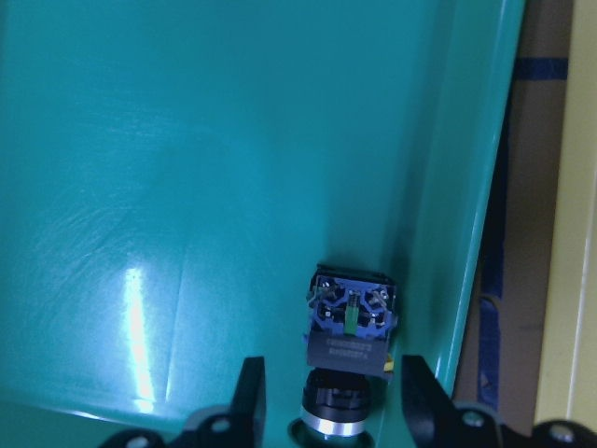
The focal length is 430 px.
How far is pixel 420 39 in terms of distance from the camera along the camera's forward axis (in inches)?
7.63

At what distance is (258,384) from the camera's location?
13.0 cm

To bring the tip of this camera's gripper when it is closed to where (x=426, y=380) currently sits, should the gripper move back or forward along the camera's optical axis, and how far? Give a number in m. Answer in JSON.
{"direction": "back", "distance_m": 0.028}

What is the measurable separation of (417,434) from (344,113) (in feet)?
0.437

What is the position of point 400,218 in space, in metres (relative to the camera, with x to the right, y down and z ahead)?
(0.046, -0.002, 0.199)

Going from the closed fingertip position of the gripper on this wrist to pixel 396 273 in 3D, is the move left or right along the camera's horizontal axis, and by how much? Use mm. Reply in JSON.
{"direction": "right", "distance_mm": 33}

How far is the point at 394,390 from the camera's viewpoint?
19.9 centimetres

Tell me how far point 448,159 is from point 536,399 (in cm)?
10.5

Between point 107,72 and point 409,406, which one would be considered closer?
point 409,406

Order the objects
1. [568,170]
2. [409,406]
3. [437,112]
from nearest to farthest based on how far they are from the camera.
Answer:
[409,406]
[568,170]
[437,112]

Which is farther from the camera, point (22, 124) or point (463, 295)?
point (22, 124)

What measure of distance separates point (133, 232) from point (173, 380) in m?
0.074

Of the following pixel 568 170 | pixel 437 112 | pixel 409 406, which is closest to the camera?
pixel 409 406

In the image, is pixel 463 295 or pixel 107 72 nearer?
pixel 463 295

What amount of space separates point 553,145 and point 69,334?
0.244 meters

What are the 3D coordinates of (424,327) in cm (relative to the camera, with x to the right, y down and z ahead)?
(5.4, 4.5, 18.9)

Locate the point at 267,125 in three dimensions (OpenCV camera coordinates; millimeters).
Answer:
(-15, -45, 200)

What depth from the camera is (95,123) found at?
0.204 m

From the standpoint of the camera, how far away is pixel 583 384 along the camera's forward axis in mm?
199

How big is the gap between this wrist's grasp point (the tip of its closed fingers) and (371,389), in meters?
0.051

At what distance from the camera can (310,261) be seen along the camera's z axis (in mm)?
203

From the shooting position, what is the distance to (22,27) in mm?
202

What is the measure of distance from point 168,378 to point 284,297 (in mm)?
69

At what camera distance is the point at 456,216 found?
0.588 ft

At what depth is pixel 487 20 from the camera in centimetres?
17.0

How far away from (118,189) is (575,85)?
196 millimetres

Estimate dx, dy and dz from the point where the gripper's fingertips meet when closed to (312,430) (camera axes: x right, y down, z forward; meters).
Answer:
(-0.007, 0.030, 0.023)
